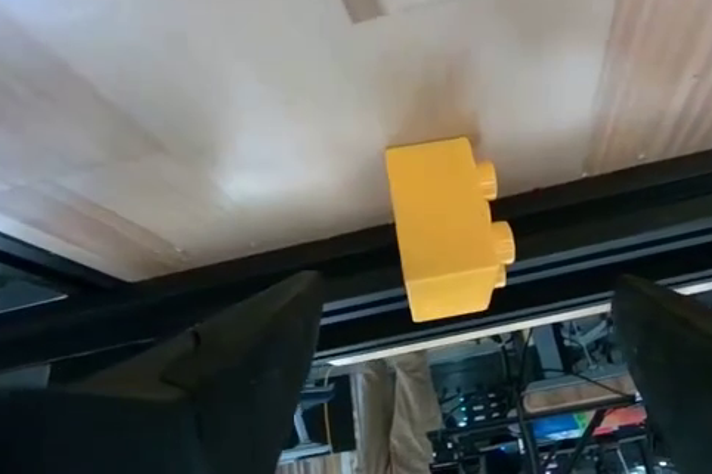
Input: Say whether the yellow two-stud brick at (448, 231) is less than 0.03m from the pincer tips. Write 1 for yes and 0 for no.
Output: 1
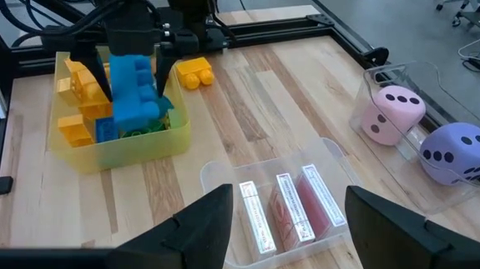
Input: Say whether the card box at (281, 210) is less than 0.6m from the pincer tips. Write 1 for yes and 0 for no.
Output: 1
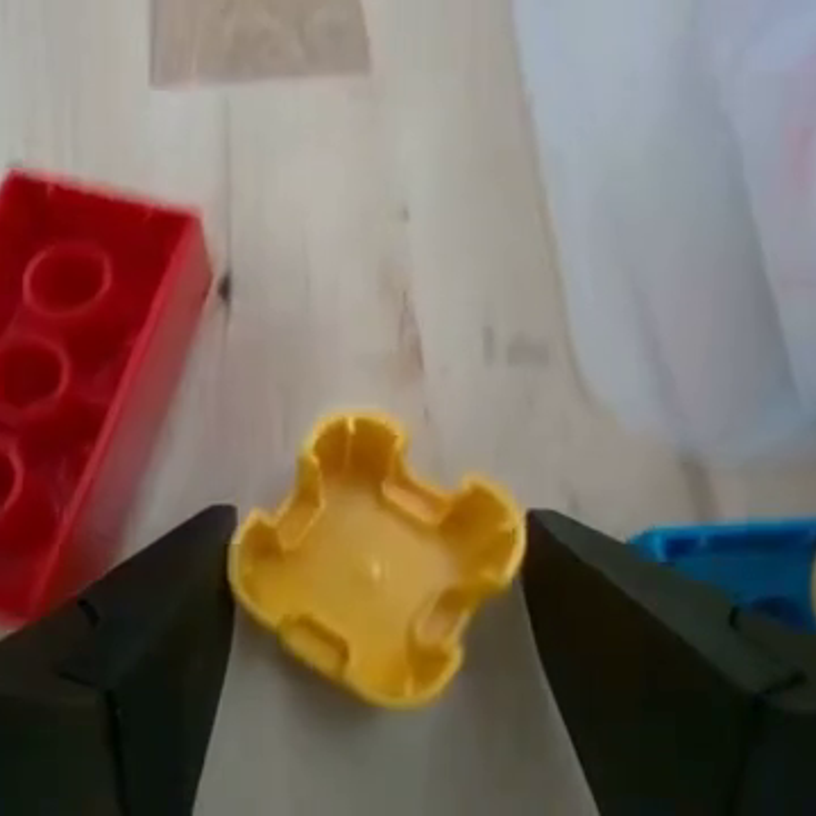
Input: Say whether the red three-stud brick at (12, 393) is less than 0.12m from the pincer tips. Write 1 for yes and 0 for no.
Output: 1
